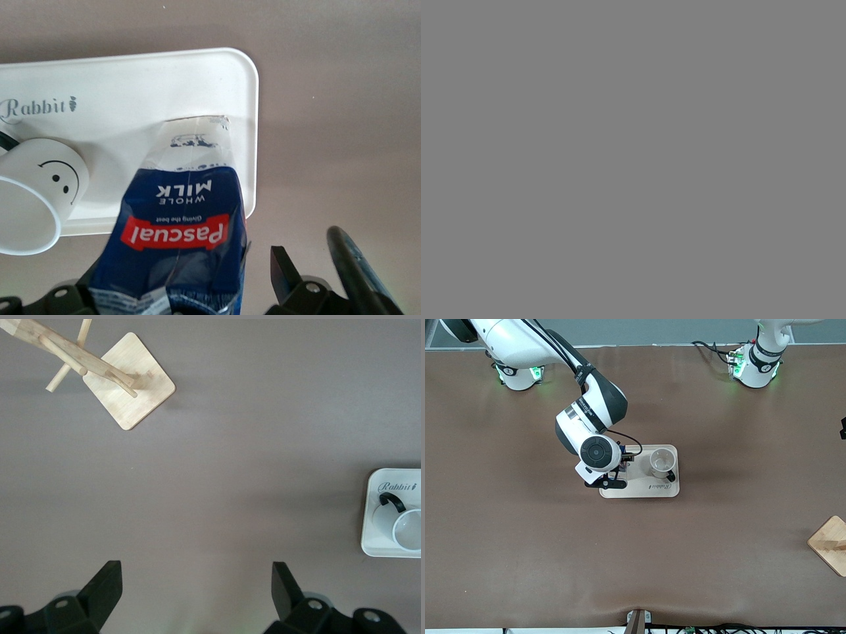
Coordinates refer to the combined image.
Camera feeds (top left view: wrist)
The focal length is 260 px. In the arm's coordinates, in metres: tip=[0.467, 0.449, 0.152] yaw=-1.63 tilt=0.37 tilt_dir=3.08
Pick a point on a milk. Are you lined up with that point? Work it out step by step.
Milk: at (181, 216)
Where the gripper would land: (201, 148)
Error right in the image ≈ -0.005 m
Error up in the image ≈ 0.046 m, after correcting for the viewing angle (in raw pixels, the point is below the landing spot)
Image right, in the arm's axes = (cos(yaw), sin(yaw)) = (cos(-1.63), sin(-1.63)) = (-0.059, -0.998)
Image up, in the arm's axes = (-sin(yaw), cos(yaw)) = (0.998, -0.059)
Move = error right × image right + error up × image up = -0.005 × (-0.059, -0.998) + 0.046 × (0.998, -0.059) = (0.046, 0.002) m
Target = tip + move = (0.467, 0.449) + (0.046, 0.002) = (0.513, 0.451) m
Length of the move = √(0.046² + 0.002²) = 0.046 m
Lined up (within 0.02 m)? 0.046 ≥ 0.02, so no
